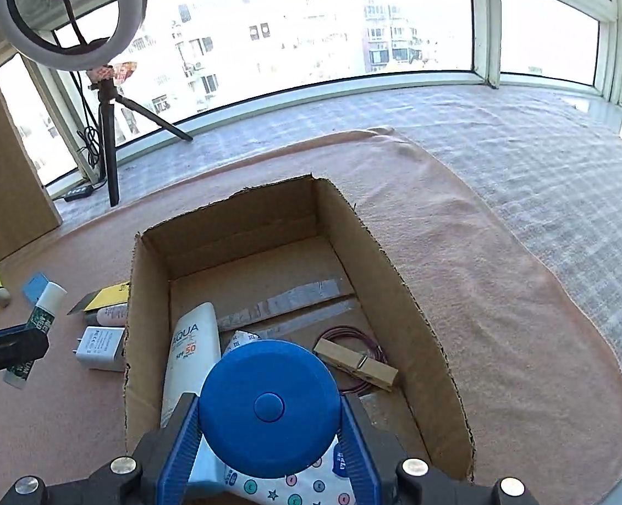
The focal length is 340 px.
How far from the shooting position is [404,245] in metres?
0.306

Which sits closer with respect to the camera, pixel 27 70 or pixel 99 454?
pixel 99 454

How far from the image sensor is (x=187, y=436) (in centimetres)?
8.5

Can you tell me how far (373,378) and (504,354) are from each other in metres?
0.109

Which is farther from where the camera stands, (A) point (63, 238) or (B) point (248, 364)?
(A) point (63, 238)

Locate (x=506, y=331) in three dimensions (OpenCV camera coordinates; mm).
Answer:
(156, 54, 231)

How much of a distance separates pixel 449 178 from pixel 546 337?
8.54 inches

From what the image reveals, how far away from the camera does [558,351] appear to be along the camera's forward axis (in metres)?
0.211

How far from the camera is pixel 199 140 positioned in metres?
0.556

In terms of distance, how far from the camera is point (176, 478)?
68 mm

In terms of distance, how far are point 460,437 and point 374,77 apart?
70.3 centimetres

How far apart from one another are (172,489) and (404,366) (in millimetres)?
166

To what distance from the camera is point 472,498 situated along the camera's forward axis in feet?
0.199

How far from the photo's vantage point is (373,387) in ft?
0.679

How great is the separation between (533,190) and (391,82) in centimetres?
40.7

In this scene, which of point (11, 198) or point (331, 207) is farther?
point (11, 198)

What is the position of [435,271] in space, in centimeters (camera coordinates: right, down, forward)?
(10.8, 1.3, 28.1)

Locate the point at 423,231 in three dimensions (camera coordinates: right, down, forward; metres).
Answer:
(0.109, -0.023, 0.317)

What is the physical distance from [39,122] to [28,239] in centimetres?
22.7

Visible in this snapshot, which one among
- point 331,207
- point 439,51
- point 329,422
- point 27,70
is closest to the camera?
point 329,422

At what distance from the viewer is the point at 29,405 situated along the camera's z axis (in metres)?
0.216

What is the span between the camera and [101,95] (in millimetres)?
402

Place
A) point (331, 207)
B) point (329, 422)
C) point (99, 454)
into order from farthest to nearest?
1. point (331, 207)
2. point (99, 454)
3. point (329, 422)
